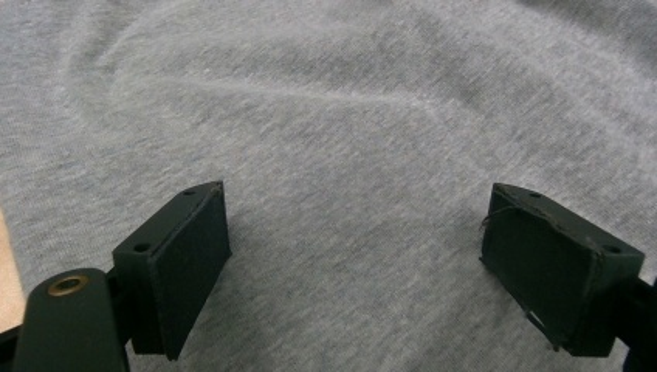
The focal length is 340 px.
- Checking: how far is point [516, 30] from my camera right now in m?
- About 0.144 meters
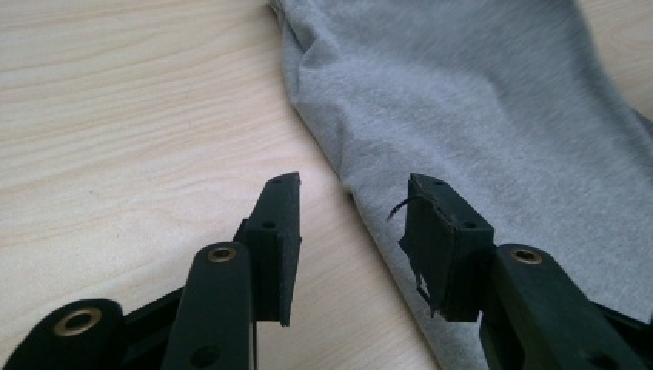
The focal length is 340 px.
- Checking: how far is point [622, 213] from my camera right now in m?
- About 0.205 meters
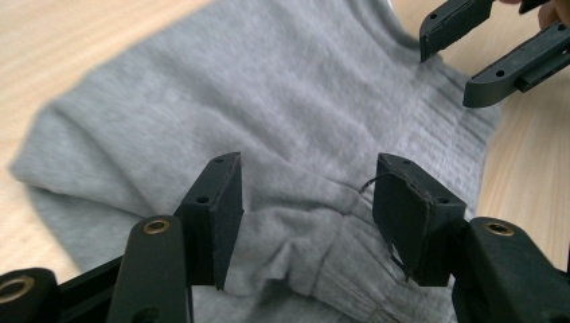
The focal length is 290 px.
- Checking: how far is point [323, 228] from my camera right now in m?
- About 0.117 meters
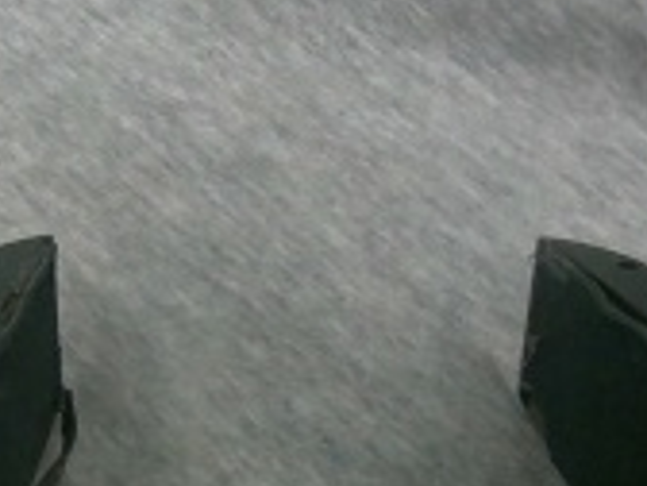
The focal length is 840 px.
- Checking: how far is point [155, 295] from my camera right now in m?
- About 0.113 meters
